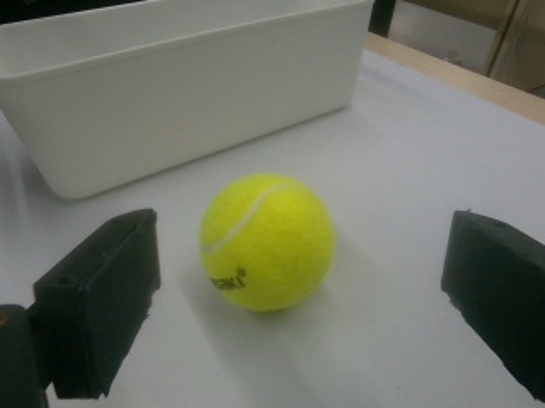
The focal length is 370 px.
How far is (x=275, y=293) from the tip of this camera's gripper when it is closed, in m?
0.057

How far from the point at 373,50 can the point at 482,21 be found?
1.350 metres

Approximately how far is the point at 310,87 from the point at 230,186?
163 mm

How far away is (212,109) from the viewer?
0.867 ft

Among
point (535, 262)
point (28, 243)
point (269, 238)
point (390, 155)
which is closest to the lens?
point (535, 262)

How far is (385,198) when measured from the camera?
25.8 centimetres

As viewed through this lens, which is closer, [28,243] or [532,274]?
[532,274]

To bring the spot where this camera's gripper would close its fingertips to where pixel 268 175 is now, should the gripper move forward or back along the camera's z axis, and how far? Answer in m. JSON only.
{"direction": "forward", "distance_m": 0.063}

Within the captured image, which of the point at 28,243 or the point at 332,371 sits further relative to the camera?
the point at 28,243

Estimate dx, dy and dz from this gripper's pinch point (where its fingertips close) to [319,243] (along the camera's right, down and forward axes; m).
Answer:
(0.013, 0.011, 0.049)

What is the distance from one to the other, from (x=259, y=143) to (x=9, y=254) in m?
0.190

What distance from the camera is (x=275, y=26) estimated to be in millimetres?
252

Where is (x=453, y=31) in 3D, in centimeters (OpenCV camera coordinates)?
(117.9, -112.6, 240.8)

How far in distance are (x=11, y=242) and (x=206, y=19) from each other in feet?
0.751

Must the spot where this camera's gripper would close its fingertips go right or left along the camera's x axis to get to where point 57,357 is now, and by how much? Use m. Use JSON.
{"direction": "left", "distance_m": 0.038}

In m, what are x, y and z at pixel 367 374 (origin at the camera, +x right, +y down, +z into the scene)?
(0.043, 0.078, 0.169)

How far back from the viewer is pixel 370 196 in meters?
0.259

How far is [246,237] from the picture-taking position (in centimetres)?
15.4

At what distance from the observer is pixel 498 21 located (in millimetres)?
1457

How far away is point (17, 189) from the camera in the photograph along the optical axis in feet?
0.869

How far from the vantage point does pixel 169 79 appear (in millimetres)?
232

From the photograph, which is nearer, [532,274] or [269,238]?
[532,274]

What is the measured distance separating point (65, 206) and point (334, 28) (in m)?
0.235

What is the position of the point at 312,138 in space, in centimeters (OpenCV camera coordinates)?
(3.4, -5.5, 31.2)

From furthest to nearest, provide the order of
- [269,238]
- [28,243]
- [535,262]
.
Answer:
[28,243]
[269,238]
[535,262]

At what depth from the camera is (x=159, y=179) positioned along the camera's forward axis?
27.3cm

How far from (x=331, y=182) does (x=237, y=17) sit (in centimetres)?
17.8
